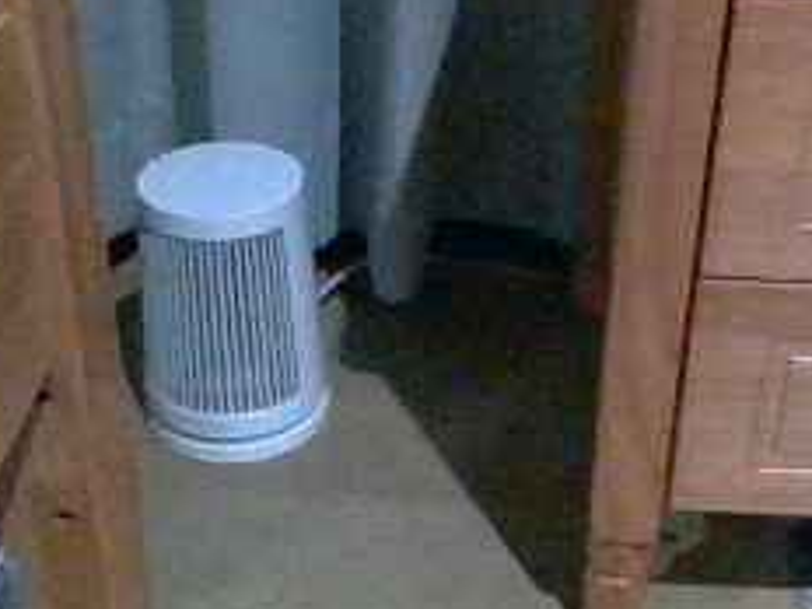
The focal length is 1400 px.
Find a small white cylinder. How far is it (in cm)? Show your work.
Position in the image: (229, 309)
Edge pixels: (227, 144), (238, 458)
Size in pixels = sqrt((238 - 227)^2 + (458 - 144)^2) = 314 px
Physical size: about 22.2 cm
Depth = focal length * physical size / size in pixels = 1400 * 22.2 / 314 = 99.0 cm
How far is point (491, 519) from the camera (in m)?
0.942
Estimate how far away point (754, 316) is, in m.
0.684
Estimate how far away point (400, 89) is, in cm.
102.6
